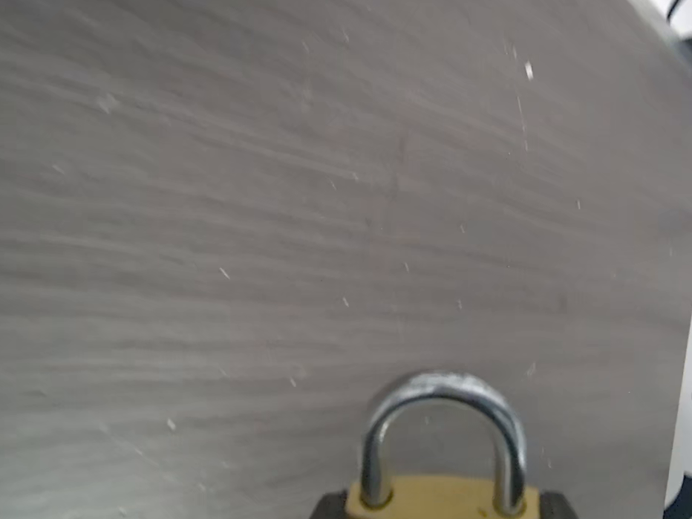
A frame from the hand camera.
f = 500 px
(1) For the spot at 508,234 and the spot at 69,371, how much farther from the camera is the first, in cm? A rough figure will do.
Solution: approx. 13 cm
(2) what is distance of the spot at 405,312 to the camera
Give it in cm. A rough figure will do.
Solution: approx. 30 cm
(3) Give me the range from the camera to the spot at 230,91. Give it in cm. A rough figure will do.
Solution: approx. 23 cm
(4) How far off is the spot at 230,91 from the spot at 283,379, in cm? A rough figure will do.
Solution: approx. 13 cm
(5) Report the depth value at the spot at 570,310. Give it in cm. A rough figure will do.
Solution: approx. 40 cm
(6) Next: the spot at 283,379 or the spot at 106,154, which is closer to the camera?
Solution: the spot at 106,154
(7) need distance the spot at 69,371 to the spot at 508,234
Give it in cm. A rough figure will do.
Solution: approx. 26 cm
